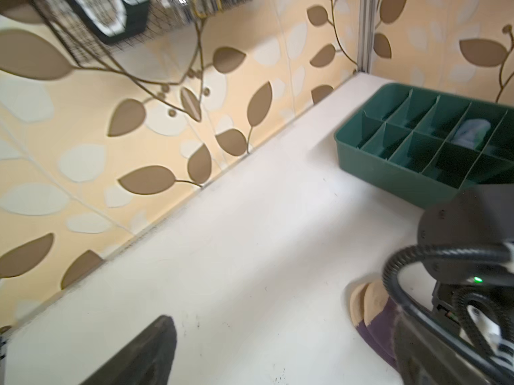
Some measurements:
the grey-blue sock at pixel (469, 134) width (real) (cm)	5.1
